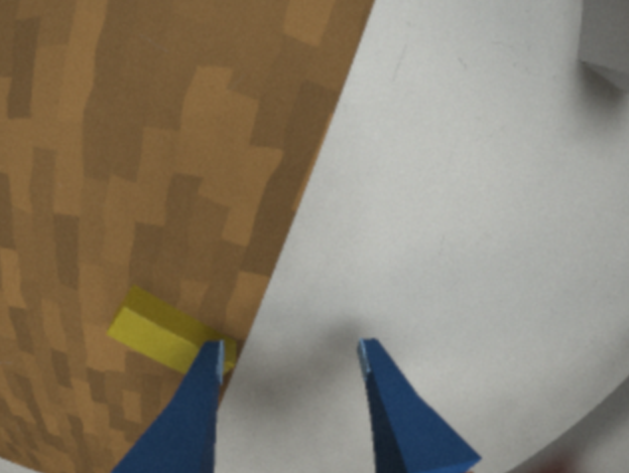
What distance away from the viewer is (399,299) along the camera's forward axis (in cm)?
15.2

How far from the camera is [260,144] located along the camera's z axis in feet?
0.35

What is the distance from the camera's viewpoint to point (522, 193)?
0.440ft

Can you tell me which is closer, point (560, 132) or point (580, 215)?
point (560, 132)

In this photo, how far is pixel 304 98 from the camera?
10.3 cm

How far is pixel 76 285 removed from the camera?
12.1cm

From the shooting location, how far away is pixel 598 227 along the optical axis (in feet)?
0.50

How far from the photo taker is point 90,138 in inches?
3.73

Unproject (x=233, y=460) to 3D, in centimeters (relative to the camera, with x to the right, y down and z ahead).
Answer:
(-5.6, 16.8, 21.7)

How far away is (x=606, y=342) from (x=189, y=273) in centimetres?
34.1

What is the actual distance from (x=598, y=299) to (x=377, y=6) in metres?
0.23

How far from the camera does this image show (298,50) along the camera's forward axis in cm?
9.5

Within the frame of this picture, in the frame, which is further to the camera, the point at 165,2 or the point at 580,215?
the point at 580,215

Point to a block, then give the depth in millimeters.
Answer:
(165,330), 121 millimeters

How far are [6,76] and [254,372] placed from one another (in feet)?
0.56

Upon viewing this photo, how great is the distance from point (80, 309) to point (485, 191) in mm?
182

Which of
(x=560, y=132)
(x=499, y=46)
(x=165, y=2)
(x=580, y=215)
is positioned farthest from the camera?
(x=580, y=215)

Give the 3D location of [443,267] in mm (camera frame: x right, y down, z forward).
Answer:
(58, 13, 147)
